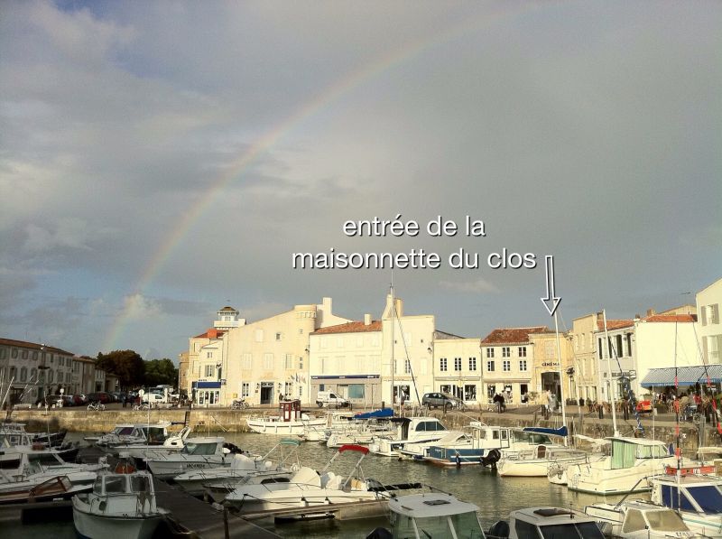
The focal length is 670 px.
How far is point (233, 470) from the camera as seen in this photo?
95.7 ft

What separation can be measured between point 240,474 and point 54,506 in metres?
8.00

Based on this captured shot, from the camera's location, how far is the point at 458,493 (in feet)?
94.1

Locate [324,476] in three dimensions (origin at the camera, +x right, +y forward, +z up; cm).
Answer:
(-138, 2509, -779)

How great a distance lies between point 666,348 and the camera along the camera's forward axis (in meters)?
50.0

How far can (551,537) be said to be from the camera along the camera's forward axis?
47.4 ft

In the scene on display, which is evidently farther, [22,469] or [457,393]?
[457,393]

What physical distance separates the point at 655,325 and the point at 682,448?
19131mm

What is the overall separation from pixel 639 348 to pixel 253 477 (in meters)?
35.1

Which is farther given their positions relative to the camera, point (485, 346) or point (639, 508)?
point (485, 346)

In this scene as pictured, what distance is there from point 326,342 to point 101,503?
58.8m

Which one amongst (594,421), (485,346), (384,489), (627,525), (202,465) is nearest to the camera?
(627,525)

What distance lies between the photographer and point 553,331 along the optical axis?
66750 mm

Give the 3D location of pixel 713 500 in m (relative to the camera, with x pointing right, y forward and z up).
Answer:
(9.67, 18.27, -6.34)

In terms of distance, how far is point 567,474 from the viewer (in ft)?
96.5

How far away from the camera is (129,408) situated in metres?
68.1

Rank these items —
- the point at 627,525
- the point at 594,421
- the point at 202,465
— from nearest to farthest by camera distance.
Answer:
the point at 627,525
the point at 202,465
the point at 594,421

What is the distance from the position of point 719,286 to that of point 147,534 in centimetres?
4241

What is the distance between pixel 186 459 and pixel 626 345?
117 ft

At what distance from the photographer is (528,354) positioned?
6638 centimetres

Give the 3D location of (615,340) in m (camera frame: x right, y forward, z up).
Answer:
(20.83, 54.59, -5.84)

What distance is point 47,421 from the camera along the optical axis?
200ft

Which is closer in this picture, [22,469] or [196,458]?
[22,469]
